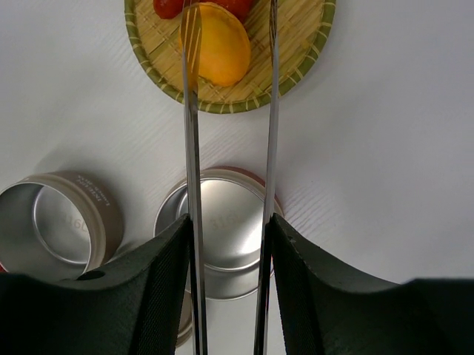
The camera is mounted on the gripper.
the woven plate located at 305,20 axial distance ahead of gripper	17.2 centimetres
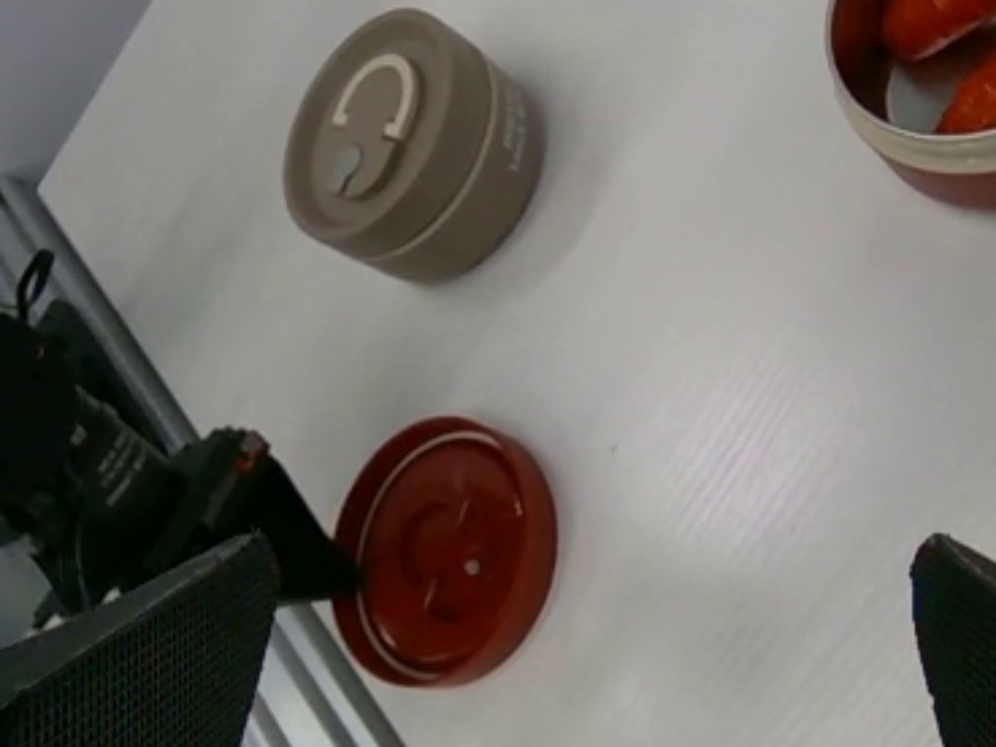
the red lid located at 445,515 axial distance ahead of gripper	18.6 centimetres
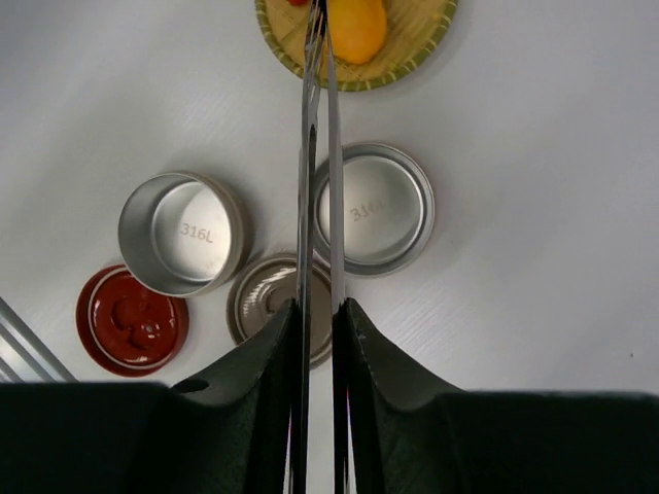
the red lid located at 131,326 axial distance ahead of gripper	12.9 centimetres
